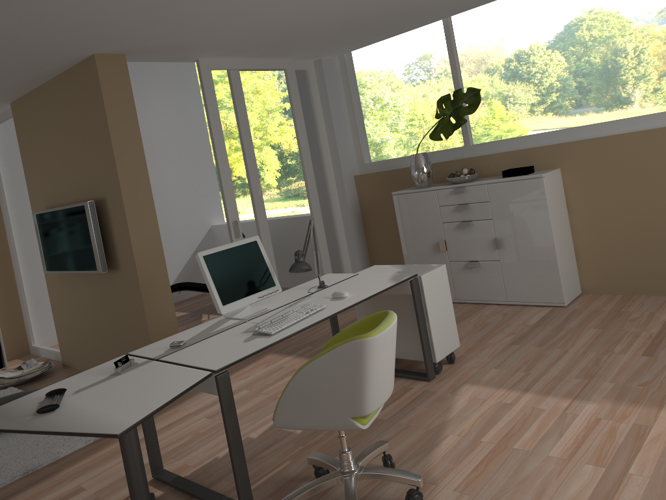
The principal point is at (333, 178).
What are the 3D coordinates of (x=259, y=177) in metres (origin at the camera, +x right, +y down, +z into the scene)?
(-0.71, -0.02, 5.52)

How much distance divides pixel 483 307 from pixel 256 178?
2.39 metres

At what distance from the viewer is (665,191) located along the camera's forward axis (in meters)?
4.36

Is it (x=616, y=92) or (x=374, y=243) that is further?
(x=374, y=243)

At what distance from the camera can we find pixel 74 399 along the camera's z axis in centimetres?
247

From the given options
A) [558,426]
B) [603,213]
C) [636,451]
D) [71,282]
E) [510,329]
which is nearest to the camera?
[636,451]

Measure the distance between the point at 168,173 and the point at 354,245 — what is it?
3109 mm

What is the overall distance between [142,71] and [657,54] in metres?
6.16

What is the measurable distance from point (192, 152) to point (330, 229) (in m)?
2.99

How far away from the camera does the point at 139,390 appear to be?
2.44m

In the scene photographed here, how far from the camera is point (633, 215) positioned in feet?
14.9

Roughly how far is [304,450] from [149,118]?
227 inches

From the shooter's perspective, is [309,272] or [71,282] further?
[309,272]

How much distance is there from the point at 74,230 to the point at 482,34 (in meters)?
3.96

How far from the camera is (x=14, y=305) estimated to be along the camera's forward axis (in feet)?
20.8

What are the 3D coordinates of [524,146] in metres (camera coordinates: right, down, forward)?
(1.72, -0.29, 5.14)

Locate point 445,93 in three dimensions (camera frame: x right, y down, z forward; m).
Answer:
(1.11, -0.84, 5.61)

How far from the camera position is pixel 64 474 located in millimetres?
3315

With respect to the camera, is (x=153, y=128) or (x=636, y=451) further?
(x=153, y=128)

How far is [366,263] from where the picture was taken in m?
6.38

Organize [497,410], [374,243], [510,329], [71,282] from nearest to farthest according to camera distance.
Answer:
1. [497,410]
2. [510,329]
3. [71,282]
4. [374,243]

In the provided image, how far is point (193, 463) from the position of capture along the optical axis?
3161 mm

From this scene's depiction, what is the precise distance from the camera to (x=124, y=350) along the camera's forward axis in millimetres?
4703
